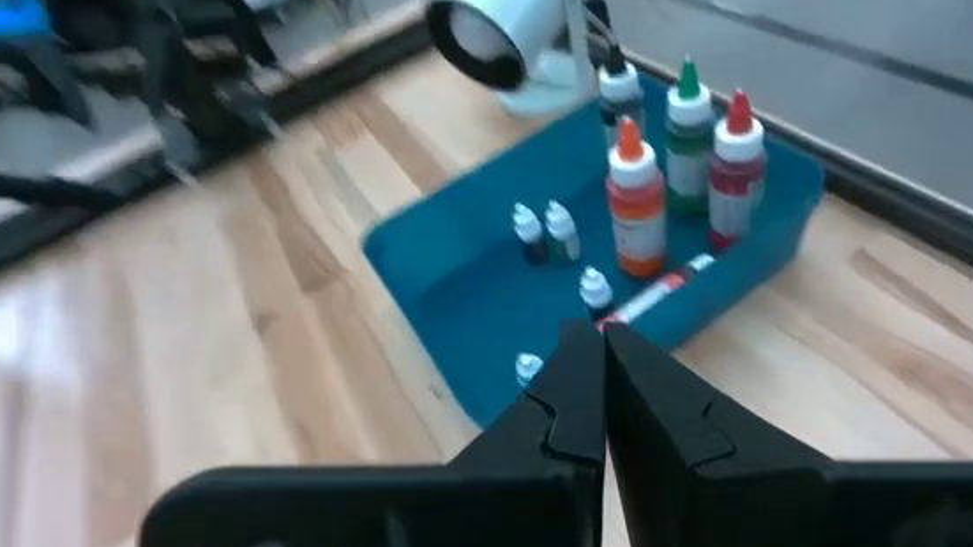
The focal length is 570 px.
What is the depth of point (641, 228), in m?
0.362
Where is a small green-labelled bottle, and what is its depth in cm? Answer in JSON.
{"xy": [691, 117], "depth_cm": 37.2}
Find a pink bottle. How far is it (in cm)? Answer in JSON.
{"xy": [739, 170], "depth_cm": 34.4}
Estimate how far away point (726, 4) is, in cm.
240.1
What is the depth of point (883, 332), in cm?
33.6
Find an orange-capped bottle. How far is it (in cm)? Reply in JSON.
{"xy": [636, 184], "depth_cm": 34.0}
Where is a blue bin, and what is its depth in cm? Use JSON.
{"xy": [486, 304], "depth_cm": 41.9}
